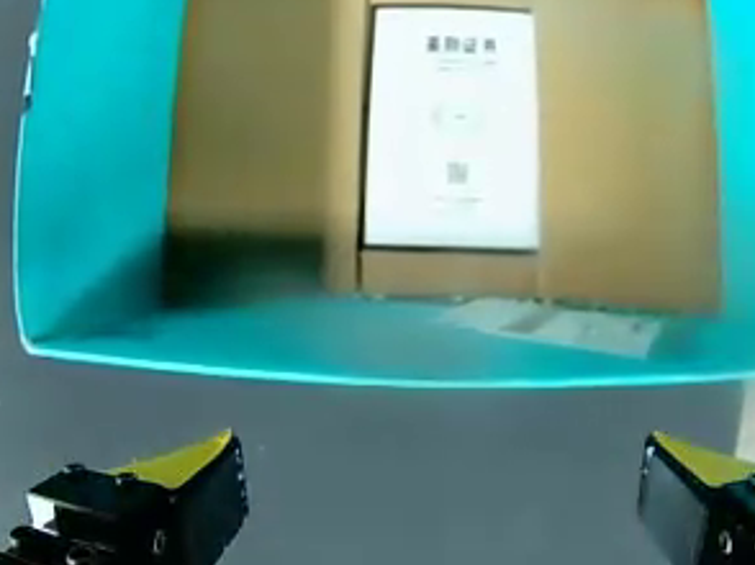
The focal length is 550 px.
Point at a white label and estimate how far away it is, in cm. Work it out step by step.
Location: (453, 147)
Opposite edges: (368, 129), (538, 129)
Apparent size = 538 - 368 = 170 px
Actual size: about 11.0 cm
Distance from the camera = focal length * actual size / apparent size = 550 * 11.0 / 170 = 35.6 cm
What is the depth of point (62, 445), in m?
0.346
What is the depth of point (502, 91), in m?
0.345
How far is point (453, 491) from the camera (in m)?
0.352
